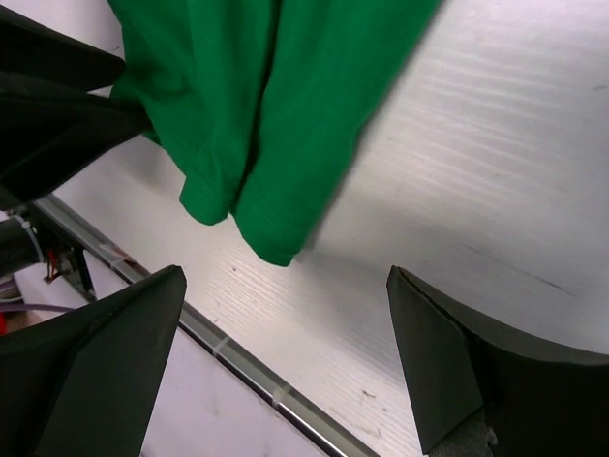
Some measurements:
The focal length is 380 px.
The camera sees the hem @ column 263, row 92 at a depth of 16cm.
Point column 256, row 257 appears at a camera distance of 22cm.
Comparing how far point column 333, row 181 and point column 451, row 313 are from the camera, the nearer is point column 451, row 313.
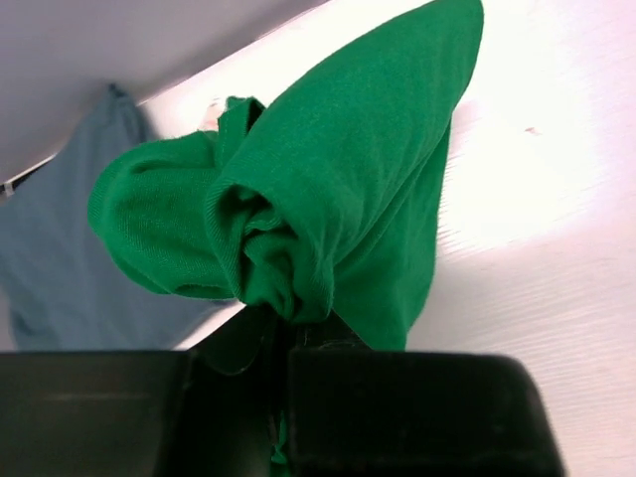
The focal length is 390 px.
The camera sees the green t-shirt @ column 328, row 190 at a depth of 11cm.
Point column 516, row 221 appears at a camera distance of 29cm.
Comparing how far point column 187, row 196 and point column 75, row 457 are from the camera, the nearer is point column 75, row 457.
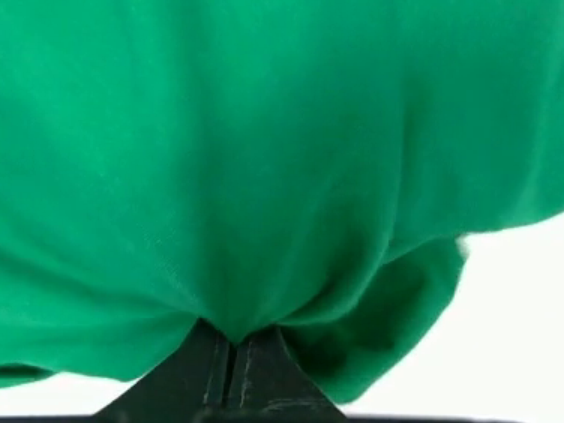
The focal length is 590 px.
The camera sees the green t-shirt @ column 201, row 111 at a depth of 16cm.
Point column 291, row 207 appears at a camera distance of 16cm.
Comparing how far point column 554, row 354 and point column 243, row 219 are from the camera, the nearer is point column 243, row 219.
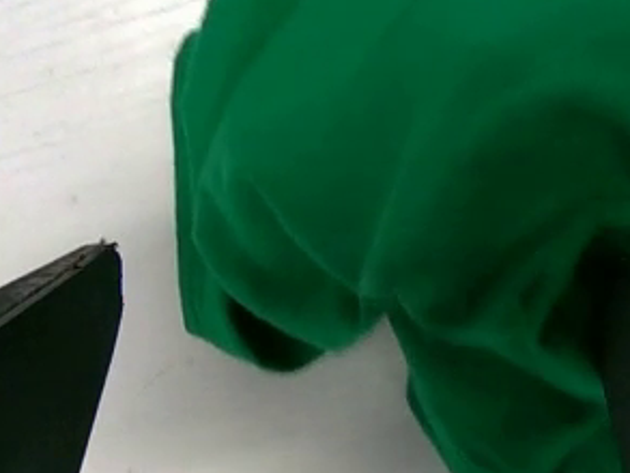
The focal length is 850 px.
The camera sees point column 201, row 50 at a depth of 19cm.
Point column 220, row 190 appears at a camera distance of 17cm.
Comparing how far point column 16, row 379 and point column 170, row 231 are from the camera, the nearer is point column 16, row 379.
